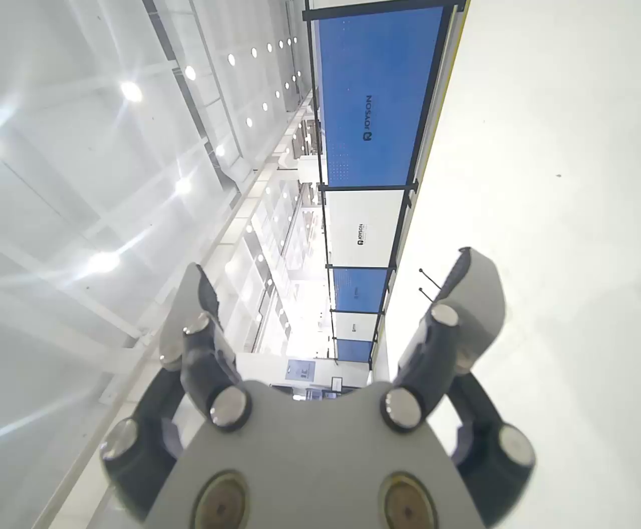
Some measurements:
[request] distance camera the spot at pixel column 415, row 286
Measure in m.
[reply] The camera sees the spot at pixel column 415, row 286 at a depth of 0.520 metres.
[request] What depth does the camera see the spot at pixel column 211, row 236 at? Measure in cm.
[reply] In camera coordinates, the spot at pixel column 211, row 236 has a depth of 493.5 centimetres.
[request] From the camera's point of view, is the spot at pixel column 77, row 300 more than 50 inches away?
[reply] yes
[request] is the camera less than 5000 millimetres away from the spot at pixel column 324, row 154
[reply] yes
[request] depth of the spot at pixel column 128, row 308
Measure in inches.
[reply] Along the camera's viewing axis, the spot at pixel column 128, row 308 is 138.4 inches out.
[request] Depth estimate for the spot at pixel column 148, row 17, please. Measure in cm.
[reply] From where the picture was taken, the spot at pixel column 148, row 17 is about 315.2 centimetres away.
